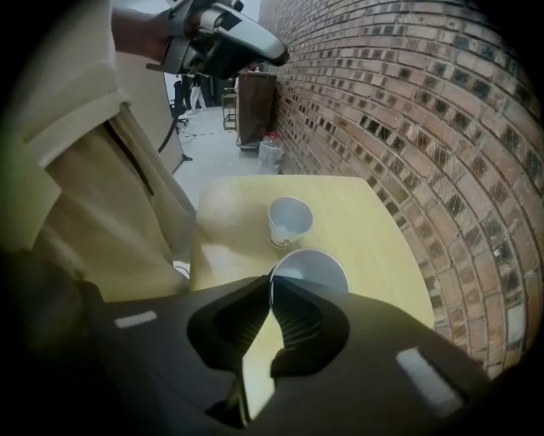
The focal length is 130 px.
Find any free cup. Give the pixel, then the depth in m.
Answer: (289, 219), 0.243 meters
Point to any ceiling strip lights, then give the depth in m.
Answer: Not in view.
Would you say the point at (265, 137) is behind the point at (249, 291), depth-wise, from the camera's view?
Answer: Yes.
